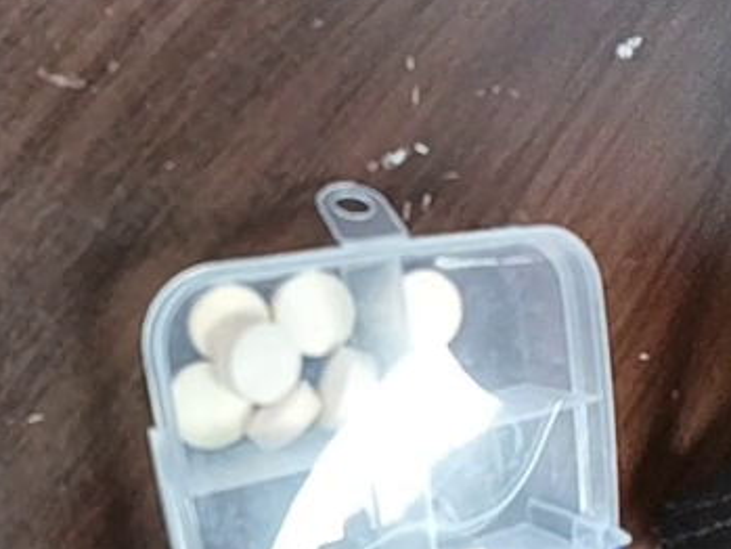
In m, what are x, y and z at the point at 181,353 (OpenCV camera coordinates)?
(-0.025, 0.010, 0.093)

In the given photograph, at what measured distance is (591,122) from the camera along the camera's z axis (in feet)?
0.427

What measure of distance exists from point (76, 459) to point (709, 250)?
0.425ft

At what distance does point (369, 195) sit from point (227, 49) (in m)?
0.032

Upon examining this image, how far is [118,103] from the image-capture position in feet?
0.319

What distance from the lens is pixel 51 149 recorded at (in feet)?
0.305

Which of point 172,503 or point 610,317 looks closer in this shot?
point 172,503

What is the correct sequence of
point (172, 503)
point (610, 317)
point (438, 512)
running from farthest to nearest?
point (610, 317)
point (438, 512)
point (172, 503)

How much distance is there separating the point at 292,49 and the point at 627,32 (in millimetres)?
73

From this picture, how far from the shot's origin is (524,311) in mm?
111

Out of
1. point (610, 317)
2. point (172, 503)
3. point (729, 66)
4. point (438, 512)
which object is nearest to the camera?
point (172, 503)

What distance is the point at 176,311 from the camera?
92mm

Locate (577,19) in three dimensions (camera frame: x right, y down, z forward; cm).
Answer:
(4.2, -5.1, 13.1)

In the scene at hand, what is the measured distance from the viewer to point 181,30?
0.333 feet

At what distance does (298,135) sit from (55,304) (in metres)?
0.044

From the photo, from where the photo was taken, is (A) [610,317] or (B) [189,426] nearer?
(B) [189,426]

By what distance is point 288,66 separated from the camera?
0.353 ft

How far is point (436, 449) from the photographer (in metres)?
0.105

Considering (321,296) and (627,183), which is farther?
(627,183)

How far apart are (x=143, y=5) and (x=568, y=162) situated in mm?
78

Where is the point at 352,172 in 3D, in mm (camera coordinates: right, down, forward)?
(-2, -16, 110)

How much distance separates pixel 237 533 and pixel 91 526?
0.071ft

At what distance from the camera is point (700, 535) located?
0.385 feet
